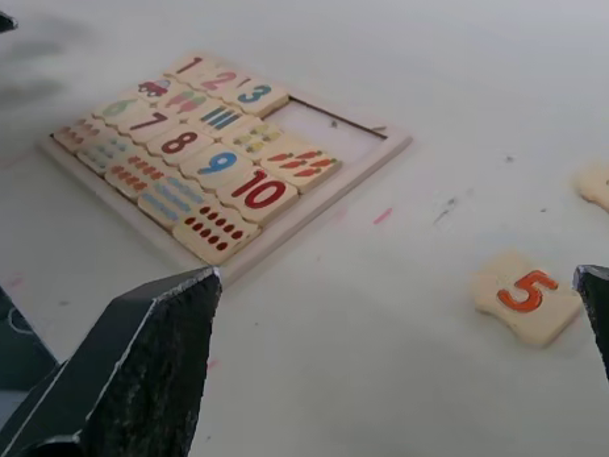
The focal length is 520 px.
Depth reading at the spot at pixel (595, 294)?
roughly 89 mm
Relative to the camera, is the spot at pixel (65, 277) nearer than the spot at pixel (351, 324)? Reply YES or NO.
NO
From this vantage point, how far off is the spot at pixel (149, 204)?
roughly 259 mm
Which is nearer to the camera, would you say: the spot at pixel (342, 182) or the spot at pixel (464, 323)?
the spot at pixel (464, 323)
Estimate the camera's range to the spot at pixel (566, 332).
roughly 163 mm
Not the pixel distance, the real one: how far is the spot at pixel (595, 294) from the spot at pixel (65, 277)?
roughly 220 mm
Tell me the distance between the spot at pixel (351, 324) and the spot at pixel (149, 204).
roughly 127 mm
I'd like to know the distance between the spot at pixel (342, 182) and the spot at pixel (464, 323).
roughly 96 mm
